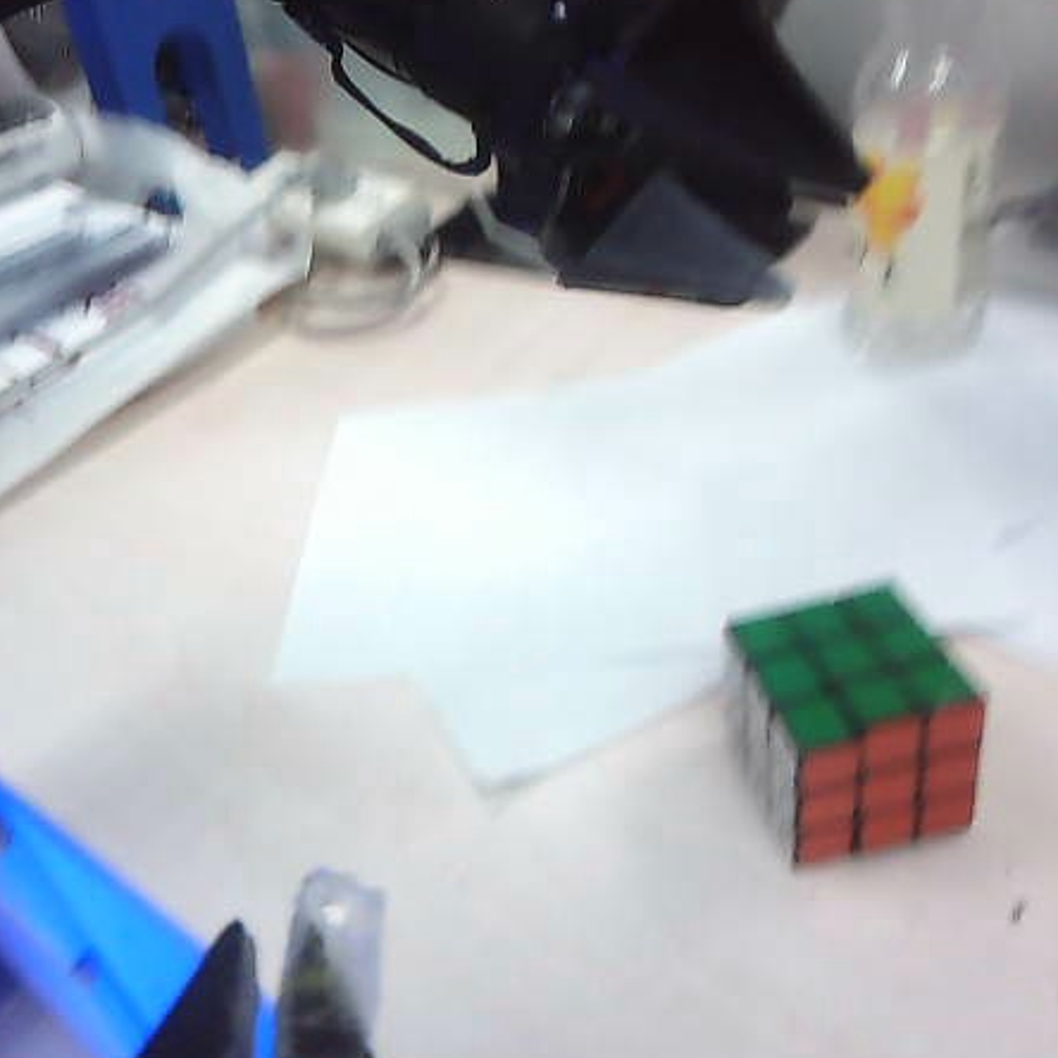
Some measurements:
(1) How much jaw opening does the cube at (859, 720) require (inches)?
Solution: about 3.0 inches
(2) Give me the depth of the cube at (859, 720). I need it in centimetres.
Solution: about 32.1 centimetres
